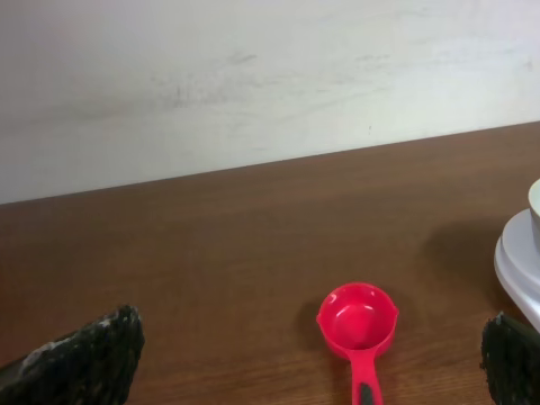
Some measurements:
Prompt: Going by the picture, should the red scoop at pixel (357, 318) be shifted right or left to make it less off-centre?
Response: Left.

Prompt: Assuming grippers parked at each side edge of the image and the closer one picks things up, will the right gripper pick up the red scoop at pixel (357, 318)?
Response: Yes.

